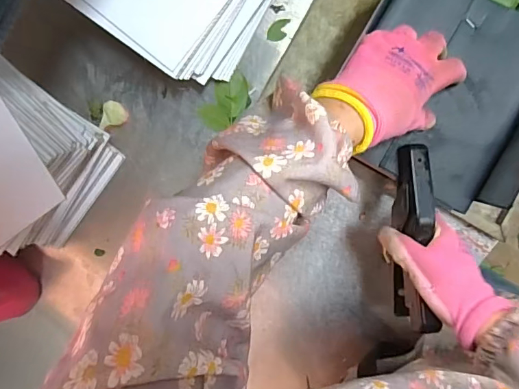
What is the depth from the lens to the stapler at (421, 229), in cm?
43.1
